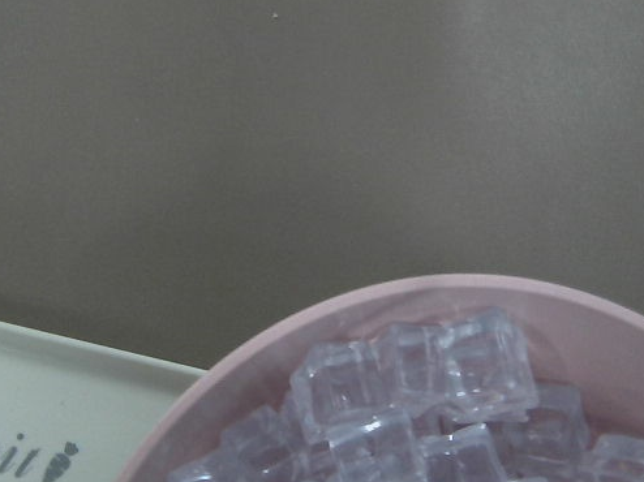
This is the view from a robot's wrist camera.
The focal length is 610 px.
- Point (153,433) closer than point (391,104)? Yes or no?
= yes
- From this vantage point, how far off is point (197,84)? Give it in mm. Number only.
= 274
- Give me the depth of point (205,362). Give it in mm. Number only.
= 242
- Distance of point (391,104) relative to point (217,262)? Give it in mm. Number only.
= 108
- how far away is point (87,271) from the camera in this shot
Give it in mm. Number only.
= 246
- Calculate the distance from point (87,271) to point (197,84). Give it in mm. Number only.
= 97
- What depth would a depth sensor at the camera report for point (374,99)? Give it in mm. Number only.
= 281
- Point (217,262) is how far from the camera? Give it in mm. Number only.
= 253
